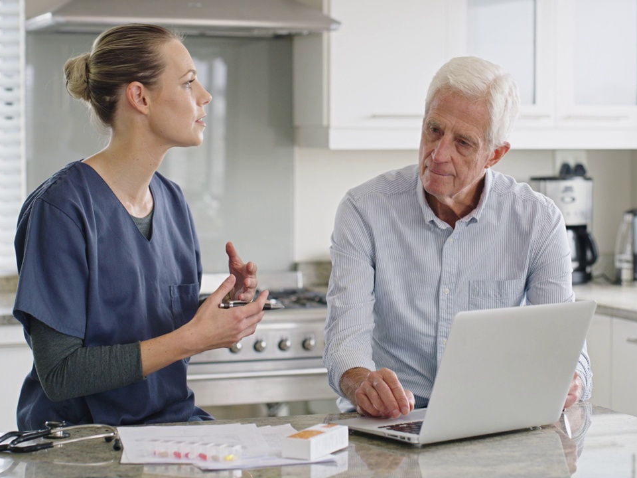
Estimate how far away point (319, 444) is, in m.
1.358
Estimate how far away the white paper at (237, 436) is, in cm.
142.1
